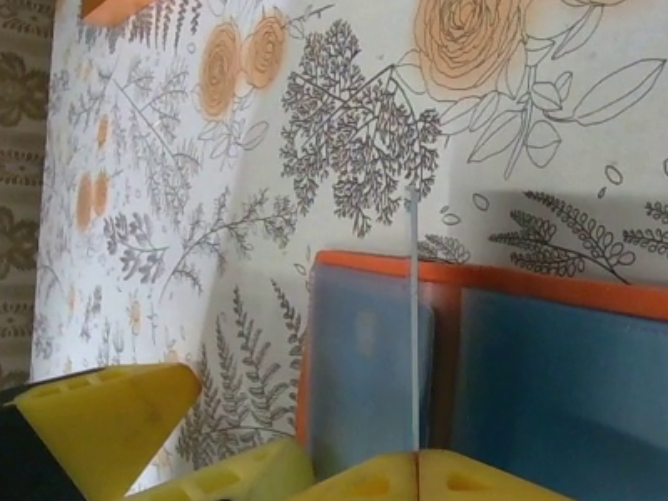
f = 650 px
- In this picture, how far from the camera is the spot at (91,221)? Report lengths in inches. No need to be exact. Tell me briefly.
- The spot at (91,221) lies at roughly 17 inches from the camera.
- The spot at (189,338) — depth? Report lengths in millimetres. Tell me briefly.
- Relative to the camera, the spot at (189,338) sits at a depth of 286 millimetres.
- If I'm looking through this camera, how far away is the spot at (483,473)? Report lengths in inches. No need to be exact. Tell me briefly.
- In this image, the depth of the spot at (483,473) is roughly 3 inches.
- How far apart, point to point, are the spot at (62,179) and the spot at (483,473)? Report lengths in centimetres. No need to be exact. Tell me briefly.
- The distance of the spot at (62,179) from the spot at (483,473) is about 49 centimetres.
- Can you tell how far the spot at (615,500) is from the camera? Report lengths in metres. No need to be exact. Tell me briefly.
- In camera coordinates, the spot at (615,500) has a depth of 0.10 metres.
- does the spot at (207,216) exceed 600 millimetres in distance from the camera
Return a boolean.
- False
